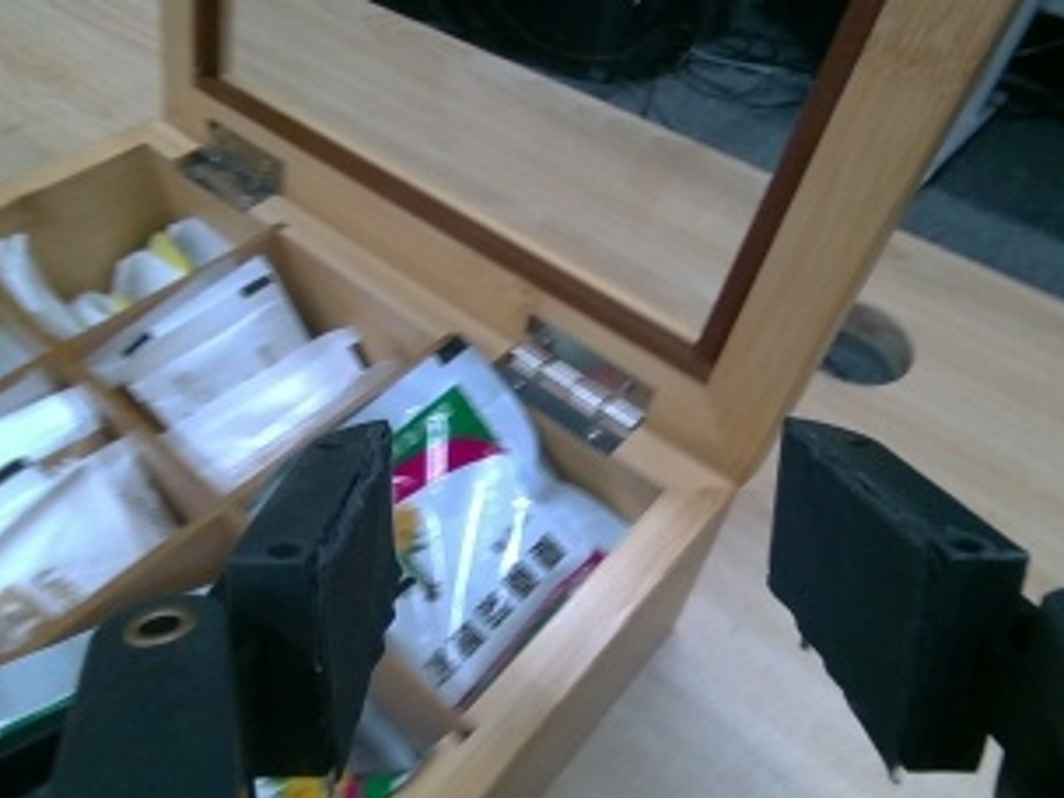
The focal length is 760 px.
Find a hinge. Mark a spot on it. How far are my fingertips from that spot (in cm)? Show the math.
Where the fingertips would meet: pixel (580, 464), depth ≈ 11.2 cm
Hinge: pixel (565, 379), depth ≈ 18.9 cm
Forward = object depth - fingertip depth = 18.9 - 11.2 = 7.7 cm
Right of the fingertips ≈ 0.2 cm
Down from the fingertips ≈ -1.7 cm
Straight-line distance = √(forward² + right² + down²) = √(7.7² + 0.2² + (-1.7)²) = 7.9 cm
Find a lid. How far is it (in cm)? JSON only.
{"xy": [694, 260], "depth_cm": 33.6}
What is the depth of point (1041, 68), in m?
1.697
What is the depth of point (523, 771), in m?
0.156
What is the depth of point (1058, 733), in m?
0.061
